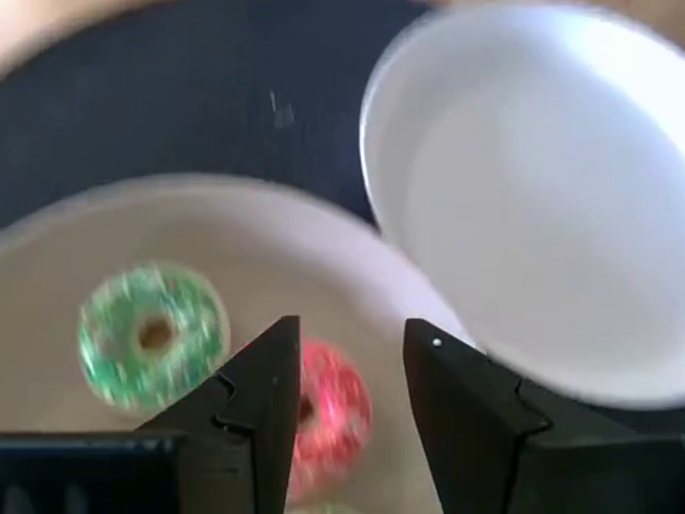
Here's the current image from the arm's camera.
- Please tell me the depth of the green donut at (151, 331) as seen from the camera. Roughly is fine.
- Maybe 16 cm.
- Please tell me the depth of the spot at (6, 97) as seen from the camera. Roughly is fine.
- Maybe 20 cm.
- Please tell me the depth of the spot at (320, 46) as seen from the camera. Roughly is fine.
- Maybe 24 cm.
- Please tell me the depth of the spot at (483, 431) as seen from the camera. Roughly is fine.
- Maybe 7 cm.
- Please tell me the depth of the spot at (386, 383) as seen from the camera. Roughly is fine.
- Maybe 17 cm.
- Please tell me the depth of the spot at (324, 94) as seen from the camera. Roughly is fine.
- Maybe 23 cm.
